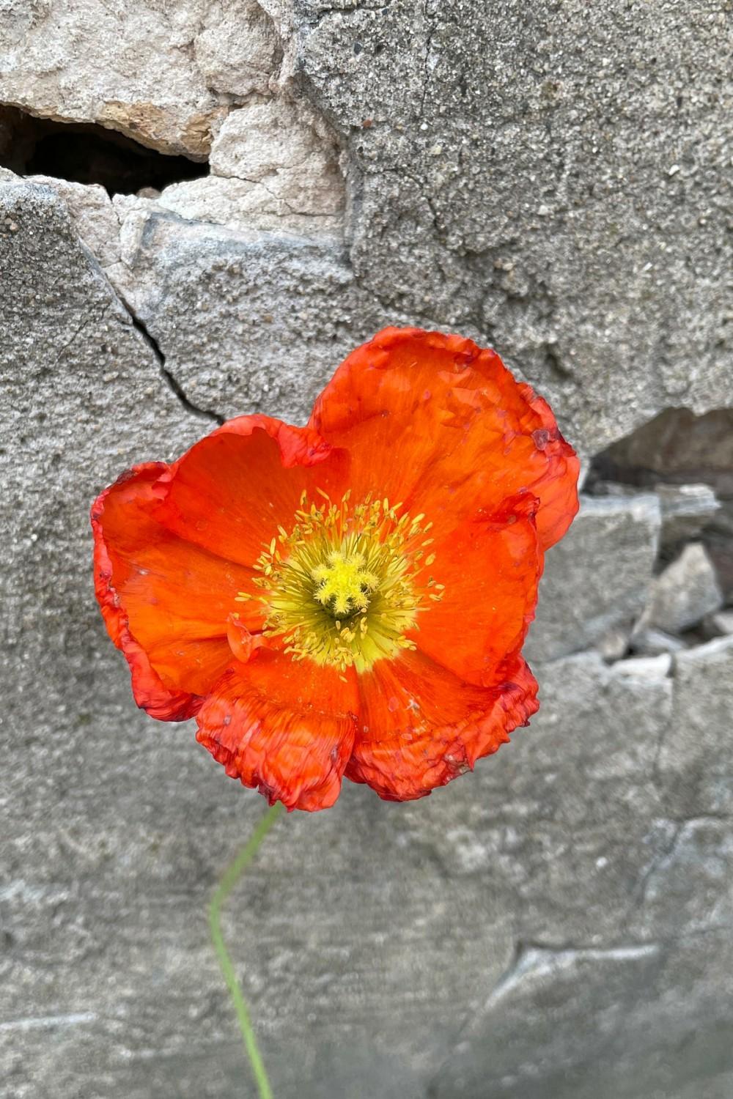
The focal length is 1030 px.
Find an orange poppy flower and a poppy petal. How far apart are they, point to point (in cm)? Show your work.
Orange poppy flower: at (345, 573), depth ≈ 17.3 cm
Poppy petal: at (446, 430), depth ≈ 16.6 cm
Difference in the image plane ≈ 2.8 cm
Depth difference = 17.3 - 16.6 = 0.7 cm
Straight-line distance = √(difference in the image plane² + depth difference²) = √(2.8² + 0.7²) = 2.9 cm
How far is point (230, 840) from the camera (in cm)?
23.2
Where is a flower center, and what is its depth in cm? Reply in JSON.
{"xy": [347, 582], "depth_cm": 17.3}
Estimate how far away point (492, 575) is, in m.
0.162
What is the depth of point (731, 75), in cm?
18.2
